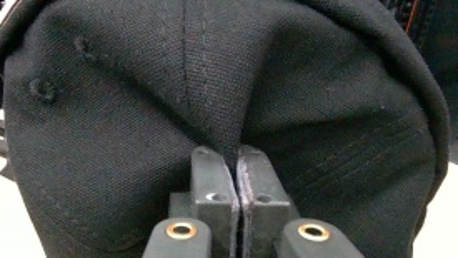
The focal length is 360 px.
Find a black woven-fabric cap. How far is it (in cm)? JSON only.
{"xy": [174, 49], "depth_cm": 9.0}
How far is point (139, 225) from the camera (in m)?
0.104
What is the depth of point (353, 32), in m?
0.100
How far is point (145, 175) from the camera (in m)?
0.098
